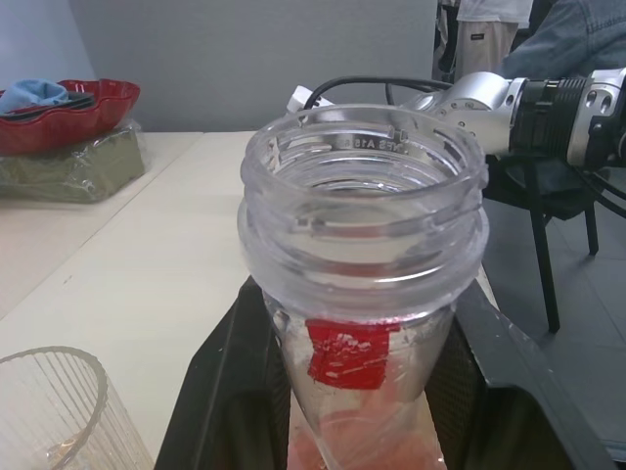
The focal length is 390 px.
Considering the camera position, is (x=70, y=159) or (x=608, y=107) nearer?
(x=608, y=107)

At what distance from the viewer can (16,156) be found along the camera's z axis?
44.0cm

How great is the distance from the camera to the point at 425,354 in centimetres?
6.4

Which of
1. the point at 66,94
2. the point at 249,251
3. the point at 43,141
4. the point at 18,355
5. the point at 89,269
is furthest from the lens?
the point at 66,94

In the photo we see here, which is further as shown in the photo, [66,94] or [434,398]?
[66,94]

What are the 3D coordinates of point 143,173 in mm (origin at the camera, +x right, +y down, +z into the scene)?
(-235, -86, 539)

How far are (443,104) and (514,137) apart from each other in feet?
0.192

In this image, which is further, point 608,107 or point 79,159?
point 79,159

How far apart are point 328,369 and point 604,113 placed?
0.288 metres

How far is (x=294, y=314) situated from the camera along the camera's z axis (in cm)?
5.9

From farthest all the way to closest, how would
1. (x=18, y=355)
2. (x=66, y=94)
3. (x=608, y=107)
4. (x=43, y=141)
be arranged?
(x=66, y=94) → (x=43, y=141) → (x=608, y=107) → (x=18, y=355)

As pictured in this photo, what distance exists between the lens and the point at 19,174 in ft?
1.484

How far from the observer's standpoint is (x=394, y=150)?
70 mm

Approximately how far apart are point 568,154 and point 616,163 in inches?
1.19

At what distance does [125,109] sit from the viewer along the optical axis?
50.0 cm

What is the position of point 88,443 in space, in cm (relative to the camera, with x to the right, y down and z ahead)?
(-7.4, 6.9, 12.7)

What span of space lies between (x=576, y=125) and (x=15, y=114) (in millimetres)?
552

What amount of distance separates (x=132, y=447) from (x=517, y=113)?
0.309m

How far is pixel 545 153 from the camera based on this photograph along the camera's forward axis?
28.2cm

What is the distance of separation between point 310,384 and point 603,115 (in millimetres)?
288

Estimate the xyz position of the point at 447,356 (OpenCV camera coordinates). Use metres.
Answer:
(0.023, 0.021, 0.066)

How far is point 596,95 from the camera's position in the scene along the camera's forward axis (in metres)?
0.253

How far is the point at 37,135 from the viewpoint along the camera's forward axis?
16.39 inches
